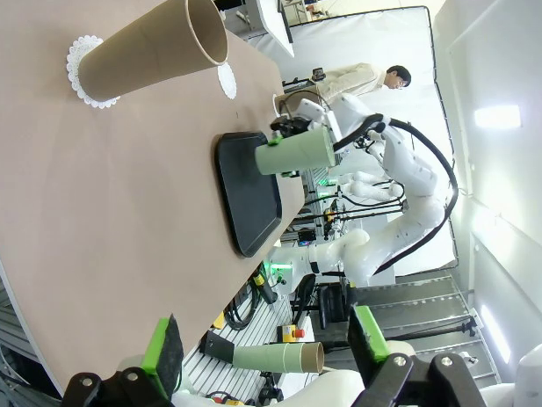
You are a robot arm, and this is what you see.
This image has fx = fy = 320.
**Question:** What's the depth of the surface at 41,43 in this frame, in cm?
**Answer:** Around 23.7 centimeters.

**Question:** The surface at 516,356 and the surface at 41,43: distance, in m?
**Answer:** Around 4.303 meters, point to point.

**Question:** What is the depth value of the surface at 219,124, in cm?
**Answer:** It's roughly 63.4 centimeters from the lens.

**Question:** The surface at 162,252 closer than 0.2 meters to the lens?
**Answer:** nope

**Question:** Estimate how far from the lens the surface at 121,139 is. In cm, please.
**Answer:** Roughly 35.9 centimeters from the viewpoint.

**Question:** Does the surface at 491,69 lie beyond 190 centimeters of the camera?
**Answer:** yep

